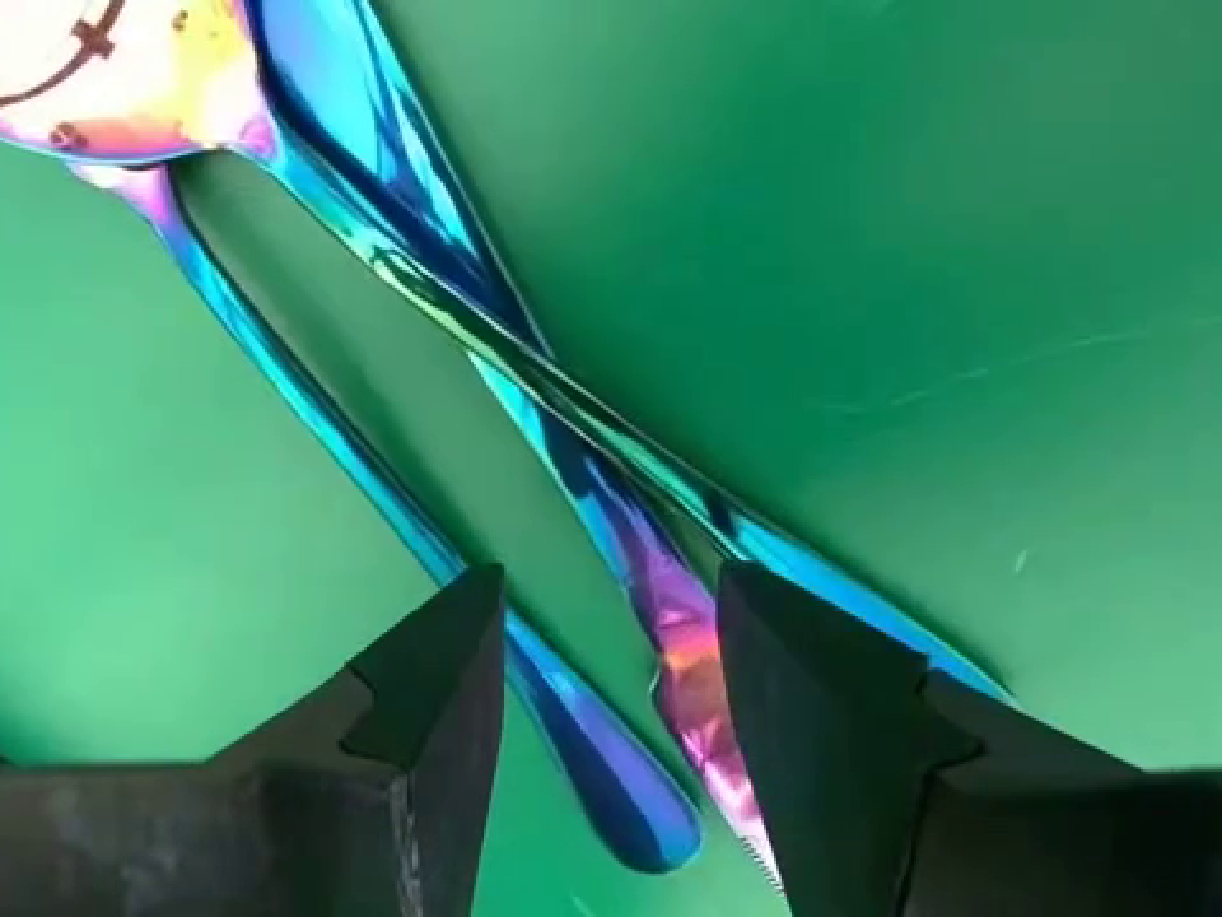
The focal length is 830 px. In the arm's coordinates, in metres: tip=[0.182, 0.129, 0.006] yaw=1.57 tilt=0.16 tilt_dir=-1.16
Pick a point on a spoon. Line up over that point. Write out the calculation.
Spoon: pixel (108, 80)
Spot straight below the gripper: (632, 532)
Gap right in the image ≈ -0.068 m
Gap up in the image ≈ 0.066 m
Image right, in the arm's axes = (cos(yaw), sin(yaw)) = (cos(1.57), sin(1.57)) = (0.001, 1.000)
Image up, in the arm's axes = (-sin(yaw), cos(yaw)) = (-1.000, 0.001)
Move = gap right × image right + gap up × image up = -0.068 × (0.001, 1.000) + 0.066 × (-1.000, 0.001) = (-0.066, -0.068) m
New position = tip + move = (0.182, 0.129) + (-0.066, -0.068) = (0.116, 0.061) m
Distance to move = √((-0.066)² + (-0.068)²) = 0.095 m
Lined up before moving (within 0.02 m)? 0.095 ≥ 0.02, so no
